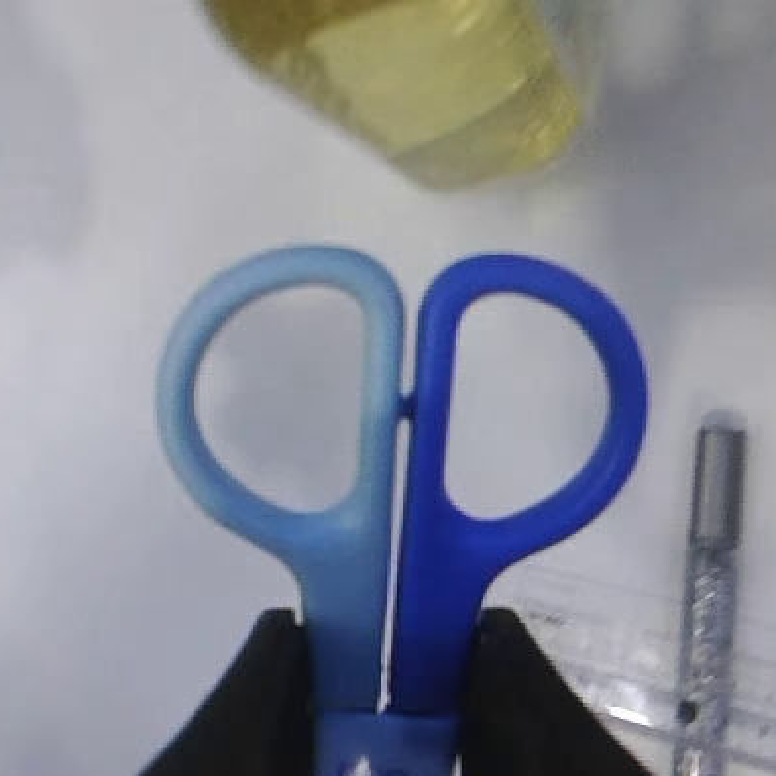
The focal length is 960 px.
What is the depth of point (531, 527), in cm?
10.6
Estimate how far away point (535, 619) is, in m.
0.30
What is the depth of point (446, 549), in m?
0.11
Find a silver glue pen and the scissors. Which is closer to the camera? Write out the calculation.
Silver glue pen: pixel (708, 623), depth ≈ 27.1 cm
Scissors: pixel (384, 741), depth ≈ 11.2 cm
Compare the depths: 11.2 < 27.1
Closer to the camera: scissors
